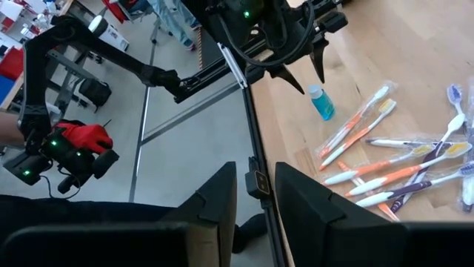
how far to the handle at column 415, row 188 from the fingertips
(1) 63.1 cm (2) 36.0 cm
2
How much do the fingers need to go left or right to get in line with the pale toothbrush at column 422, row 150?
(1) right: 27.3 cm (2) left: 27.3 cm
1
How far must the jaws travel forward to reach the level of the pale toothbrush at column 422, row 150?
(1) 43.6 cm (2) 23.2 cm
2
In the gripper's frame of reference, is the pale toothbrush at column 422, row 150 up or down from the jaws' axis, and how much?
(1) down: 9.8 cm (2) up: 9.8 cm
1
